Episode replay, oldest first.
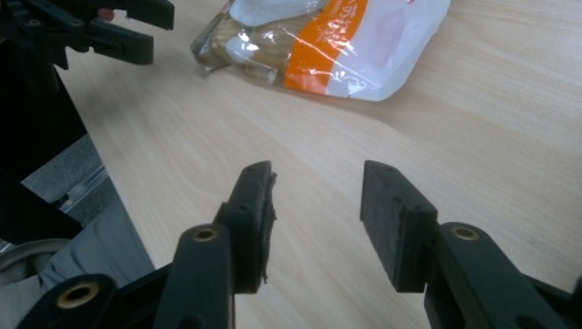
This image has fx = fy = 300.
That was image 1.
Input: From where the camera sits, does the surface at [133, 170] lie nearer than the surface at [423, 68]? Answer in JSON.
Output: {"answer": false}
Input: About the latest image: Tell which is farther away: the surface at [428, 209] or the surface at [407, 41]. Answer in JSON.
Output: {"answer": "surface at [407, 41]"}
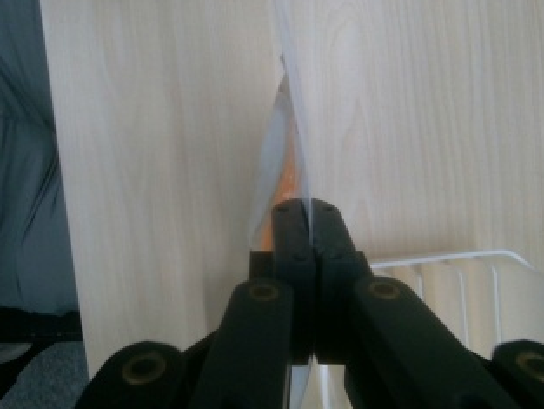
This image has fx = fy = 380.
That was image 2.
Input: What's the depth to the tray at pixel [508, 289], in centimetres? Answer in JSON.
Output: {"answer_cm": 31.6}
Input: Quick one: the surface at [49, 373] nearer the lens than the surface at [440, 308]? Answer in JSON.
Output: {"answer": false}
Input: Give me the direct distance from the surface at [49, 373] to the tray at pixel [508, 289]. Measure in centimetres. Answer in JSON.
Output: {"answer_cm": 107.4}
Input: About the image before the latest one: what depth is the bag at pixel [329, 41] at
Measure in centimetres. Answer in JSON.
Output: {"answer_cm": 21.2}
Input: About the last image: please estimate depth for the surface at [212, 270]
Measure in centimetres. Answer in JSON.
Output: {"answer_cm": 32.7}
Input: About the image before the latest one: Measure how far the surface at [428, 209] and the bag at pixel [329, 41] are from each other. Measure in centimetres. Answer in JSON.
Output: {"answer_cm": 17.1}
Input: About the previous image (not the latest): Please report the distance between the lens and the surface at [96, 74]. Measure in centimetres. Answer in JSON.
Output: {"answer_cm": 34.6}
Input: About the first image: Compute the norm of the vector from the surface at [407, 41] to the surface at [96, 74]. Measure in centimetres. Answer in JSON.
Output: {"answer_cm": 34.0}
